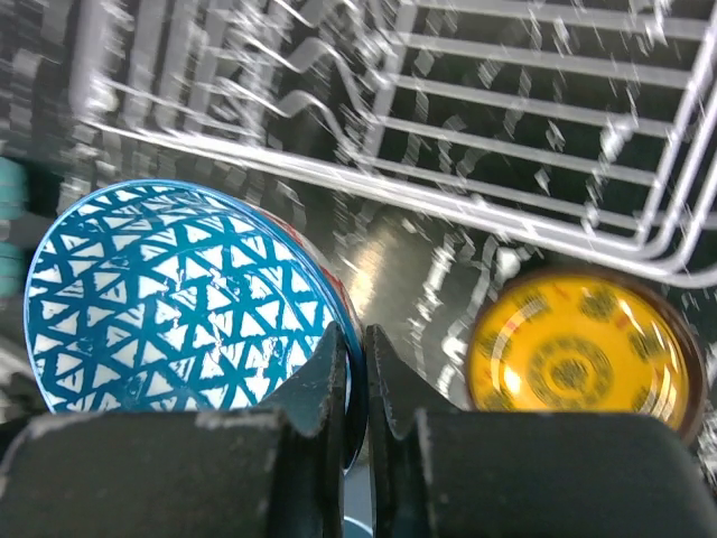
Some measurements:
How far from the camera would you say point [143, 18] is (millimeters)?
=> 438 mm.
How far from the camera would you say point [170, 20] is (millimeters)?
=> 426 mm.
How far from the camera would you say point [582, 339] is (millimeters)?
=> 308 mm.
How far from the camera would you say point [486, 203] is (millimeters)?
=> 330 mm.
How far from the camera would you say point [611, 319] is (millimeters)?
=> 300 mm.
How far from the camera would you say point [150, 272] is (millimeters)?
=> 165 mm.
